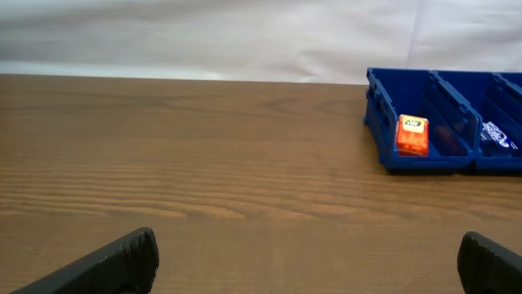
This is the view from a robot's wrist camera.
how wide is the orange candy, more than 0.9 inches? Answer yes or no. Answer: Yes
Range to the orange candy (inches)? Leave out the unit. Answer: 15.5
